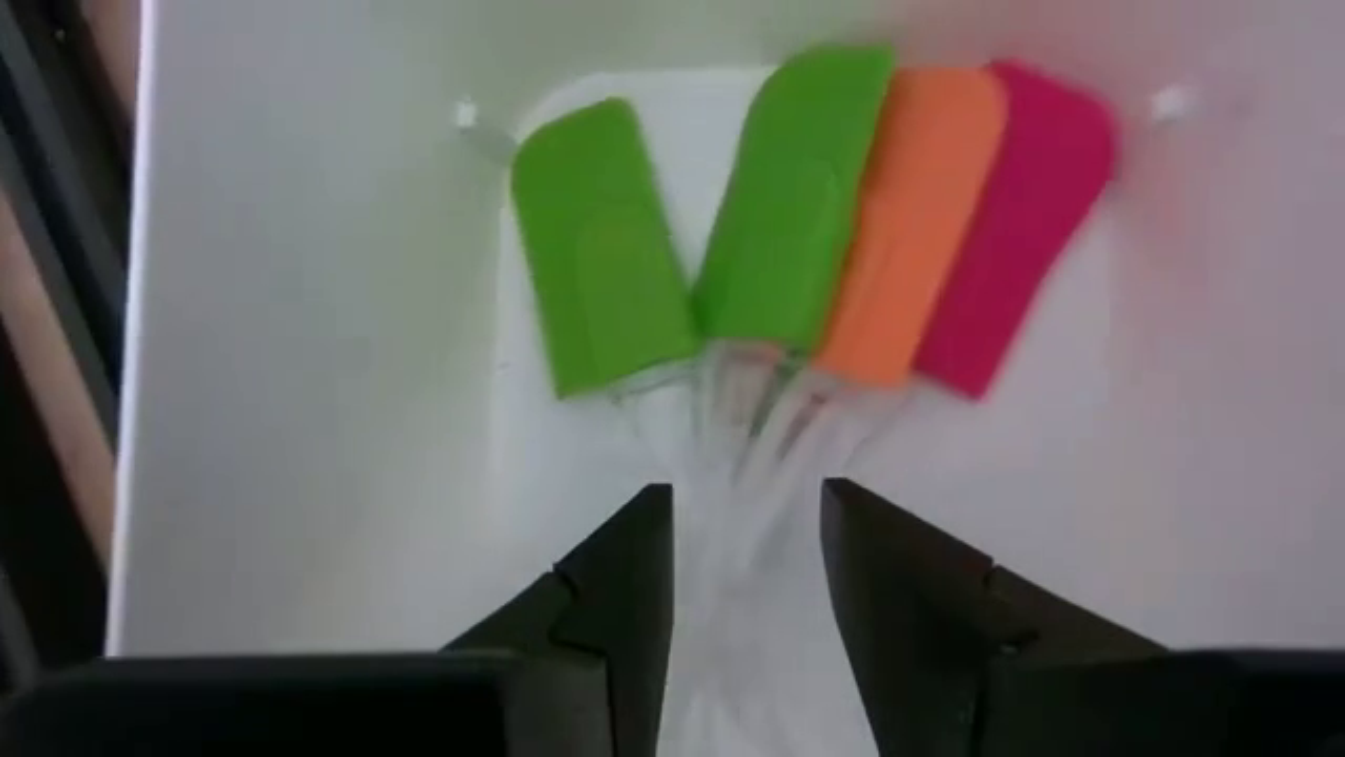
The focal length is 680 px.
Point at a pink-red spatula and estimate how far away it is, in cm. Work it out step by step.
Position in the image: (1014, 219)
Edges: (982, 393), (1058, 83)
Apparent size = sqrt((1058 - 982)^2 + (393 - 83)^2) = 319 px
Actual size ≈ 6.0 cm
Depth = focal length * actual size / apparent size = 680 * 6.0 / 319 = 12.8 cm
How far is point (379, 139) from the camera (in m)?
0.114
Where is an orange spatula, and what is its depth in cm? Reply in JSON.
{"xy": [908, 219], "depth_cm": 12.2}
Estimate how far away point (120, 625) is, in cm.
7.8
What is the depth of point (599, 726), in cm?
5.5
